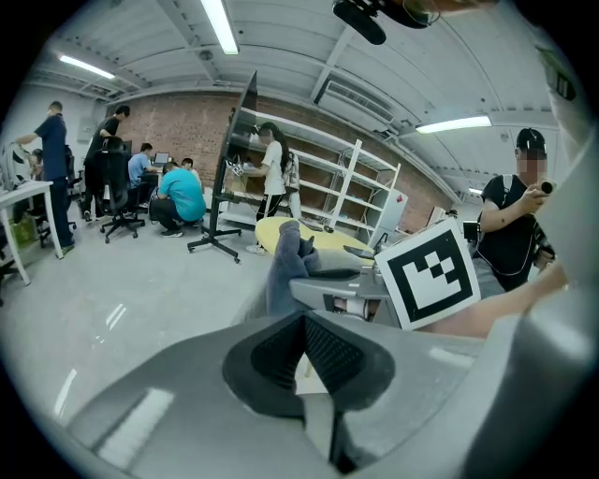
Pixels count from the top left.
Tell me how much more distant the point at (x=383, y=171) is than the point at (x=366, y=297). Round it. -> 8 feet
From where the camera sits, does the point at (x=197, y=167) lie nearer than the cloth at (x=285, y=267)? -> no
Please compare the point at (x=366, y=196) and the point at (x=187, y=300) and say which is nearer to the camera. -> the point at (x=187, y=300)
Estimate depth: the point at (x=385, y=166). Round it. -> 7 feet
